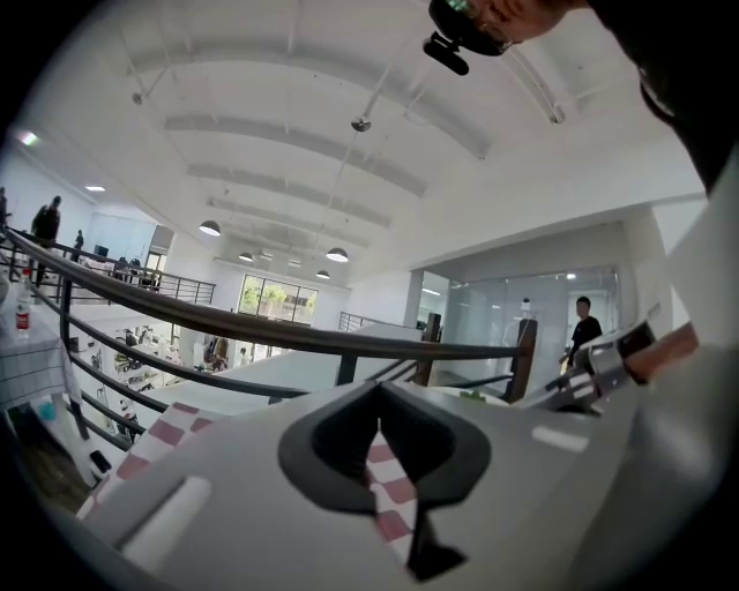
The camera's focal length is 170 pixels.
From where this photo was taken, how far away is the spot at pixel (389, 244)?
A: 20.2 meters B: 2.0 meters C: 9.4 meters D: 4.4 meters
D
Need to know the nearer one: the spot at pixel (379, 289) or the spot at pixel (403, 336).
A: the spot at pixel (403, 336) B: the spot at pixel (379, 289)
A
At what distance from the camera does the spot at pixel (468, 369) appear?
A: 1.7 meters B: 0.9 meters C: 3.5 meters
C
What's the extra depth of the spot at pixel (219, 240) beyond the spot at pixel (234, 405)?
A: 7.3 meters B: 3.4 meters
B
